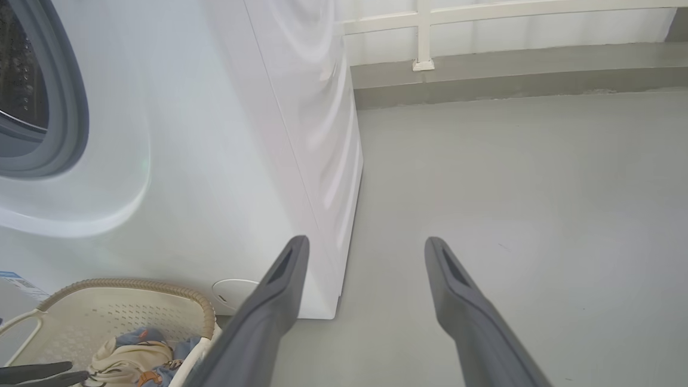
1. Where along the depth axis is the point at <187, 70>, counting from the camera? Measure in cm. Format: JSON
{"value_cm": 21.2}
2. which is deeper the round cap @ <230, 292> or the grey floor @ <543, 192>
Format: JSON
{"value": "grey floor"}
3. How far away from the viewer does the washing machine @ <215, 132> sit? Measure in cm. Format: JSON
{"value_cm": 24.0}
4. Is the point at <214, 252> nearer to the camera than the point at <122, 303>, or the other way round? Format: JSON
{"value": "point at <214, 252>"}
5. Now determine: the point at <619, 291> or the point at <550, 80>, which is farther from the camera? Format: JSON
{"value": "point at <550, 80>"}
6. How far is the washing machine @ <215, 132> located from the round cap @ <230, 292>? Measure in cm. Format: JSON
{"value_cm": 25.9}
